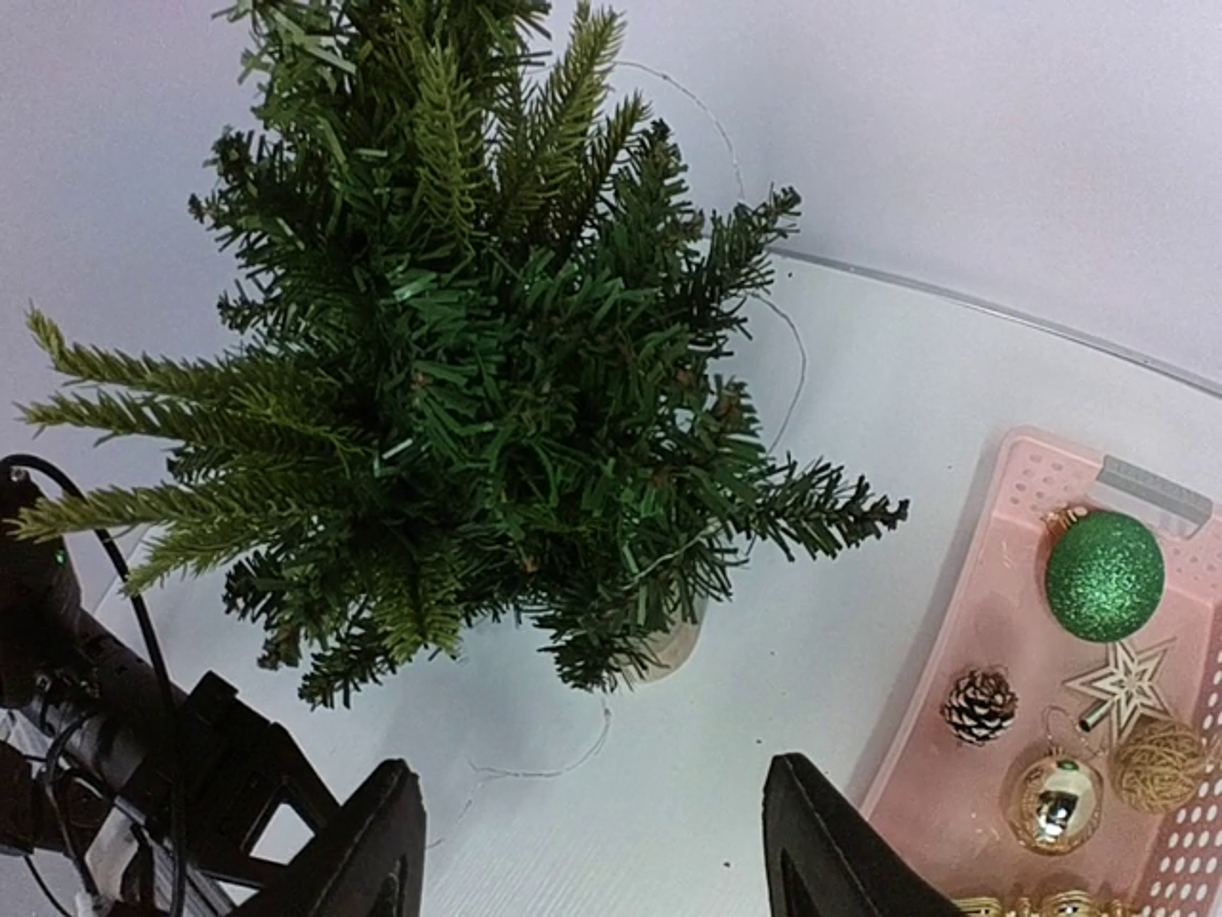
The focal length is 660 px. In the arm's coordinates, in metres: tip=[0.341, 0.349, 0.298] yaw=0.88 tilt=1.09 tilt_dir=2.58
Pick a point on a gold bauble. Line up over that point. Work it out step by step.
Gold bauble: pixel (1053, 803)
Spot straight below the gripper: (726, 837)
Offset right in the image ≈ 0.180 m
Offset up in the image ≈ -0.016 m (measured parallel to the ground, though from here the point appears above the landing spot)
Image right, in the arm's axes = (cos(yaw), sin(yaw)) = (cos(0.88), sin(0.88)) = (0.637, 0.771)
Image up, in the arm's axes = (-sin(yaw), cos(yaw)) = (-0.771, 0.637)
Move = offset right × image right + offset up × image up = 0.180 × (0.637, 0.771) + (-0.016) × (-0.771, 0.637) = (0.127, 0.129) m
New position = tip + move = (0.341, 0.349) + (0.127, 0.129) = (0.468, 0.478) m
Distance to move = √(0.127² + 0.129²) = 0.181 m
Already lined up (within 0.02 m)? 0.181 ≥ 0.02, so no
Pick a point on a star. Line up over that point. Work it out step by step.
Star: pixel (1121, 682)
Spot straight below the gripper: (726, 837)
Offset right in the image ≈ 0.259 m
Offset up in the image ≈ 0.043 m
Image right, in the arm's axes = (cos(yaw), sin(yaw)) = (cos(0.88), sin(0.88)) = (0.637, 0.771)
Image up, in the arm's axes = (-sin(yaw), cos(yaw)) = (-0.771, 0.637)
Move = offset right × image right + offset up × image up = 0.259 × (0.637, 0.771) + 0.043 × (-0.771, 0.637) = (0.132, 0.227) m
New position = tip + move = (0.341, 0.349) + (0.132, 0.227) = (0.473, 0.576) m
Distance to move = √(0.132² + 0.227²) = 0.263 m
Already lined up (within 0.02 m)? 0.263 ≥ 0.02, so no
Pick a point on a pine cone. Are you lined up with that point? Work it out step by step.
Pine cone: pixel (980, 703)
Spot straight below the gripper: (726, 837)
Offset right in the image ≈ 0.149 m
Offset up in the image ≈ 0.048 m
Image right, in the arm's axes = (cos(yaw), sin(yaw)) = (cos(0.88), sin(0.88)) = (0.637, 0.771)
Image up, in the arm's axes = (-sin(yaw), cos(yaw)) = (-0.771, 0.637)
Move = offset right × image right + offset up × image up = 0.149 × (0.637, 0.771) + 0.048 × (-0.771, 0.637) = (0.058, 0.145) m
New position = tip + move = (0.341, 0.349) + (0.058, 0.145) = (0.399, 0.494) m
Distance to move = √(0.058² + 0.145²) = 0.156 m
Lined up (within 0.02 m)? 0.156 ≥ 0.02, so no
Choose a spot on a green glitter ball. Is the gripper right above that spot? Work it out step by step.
Green glitter ball: pixel (1102, 575)
Spot straight below the gripper: (726, 837)
Offset right in the image ≈ 0.231 m
Offset up in the image ≈ 0.095 m
Image right, in the arm's axes = (cos(yaw), sin(yaw)) = (cos(0.88), sin(0.88)) = (0.637, 0.771)
Image up, in the arm's axes = (-sin(yaw), cos(yaw)) = (-0.771, 0.637)
Move = offset right × image right + offset up × image up = 0.231 × (0.637, 0.771) + 0.095 × (-0.771, 0.637) = (0.074, 0.239) m
New position = tip + move = (0.341, 0.349) + (0.074, 0.239) = (0.415, 0.588) m
Distance to move = √(0.074² + 0.239²) = 0.250 m
Lined up (within 0.02 m)? 0.250 ≥ 0.02, so no
